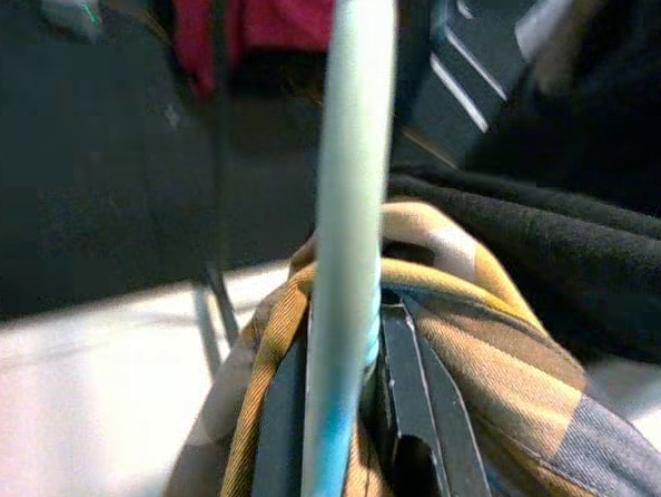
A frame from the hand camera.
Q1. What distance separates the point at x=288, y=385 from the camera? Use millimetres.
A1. 77mm

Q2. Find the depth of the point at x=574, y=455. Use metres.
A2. 0.086m

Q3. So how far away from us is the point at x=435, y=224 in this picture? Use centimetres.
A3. 11.6cm

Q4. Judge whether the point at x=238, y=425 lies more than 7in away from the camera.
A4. no

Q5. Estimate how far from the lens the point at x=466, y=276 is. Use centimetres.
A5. 11.1cm

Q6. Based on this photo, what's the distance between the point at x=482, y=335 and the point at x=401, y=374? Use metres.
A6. 0.032m

